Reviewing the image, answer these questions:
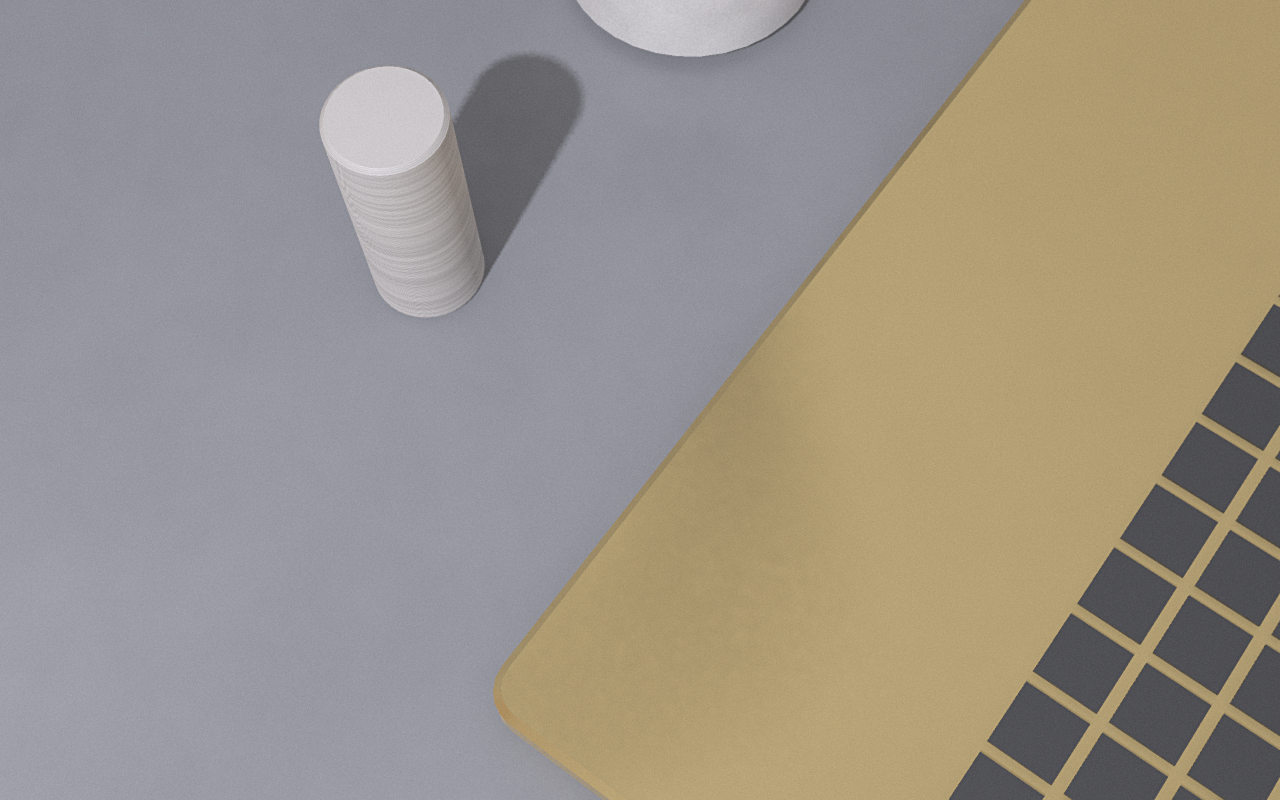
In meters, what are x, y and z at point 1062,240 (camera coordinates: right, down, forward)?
(0.104, -0.039, 0.397)

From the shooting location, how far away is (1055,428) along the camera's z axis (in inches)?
14.84

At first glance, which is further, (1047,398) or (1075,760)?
(1047,398)

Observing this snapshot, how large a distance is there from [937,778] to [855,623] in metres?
0.038

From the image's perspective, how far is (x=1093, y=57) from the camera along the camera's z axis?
418 mm

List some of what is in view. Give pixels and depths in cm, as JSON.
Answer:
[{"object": "cylinder", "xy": [404, 188], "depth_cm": 34.9}]

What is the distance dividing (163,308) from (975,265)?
20.4cm

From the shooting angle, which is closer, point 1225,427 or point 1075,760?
point 1075,760

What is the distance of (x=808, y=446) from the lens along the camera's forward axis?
14.83 inches

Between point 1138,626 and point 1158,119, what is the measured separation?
0.441 feet

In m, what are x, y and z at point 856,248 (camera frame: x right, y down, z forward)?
(0.053, -0.037, 0.397)

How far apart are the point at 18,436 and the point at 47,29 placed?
0.399 feet

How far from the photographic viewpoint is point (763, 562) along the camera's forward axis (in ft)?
1.200

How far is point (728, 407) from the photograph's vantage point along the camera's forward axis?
38.1cm

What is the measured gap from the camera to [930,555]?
365mm

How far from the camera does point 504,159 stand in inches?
16.70

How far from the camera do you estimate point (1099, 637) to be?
35.6 centimetres

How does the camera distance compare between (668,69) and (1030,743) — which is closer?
(1030,743)
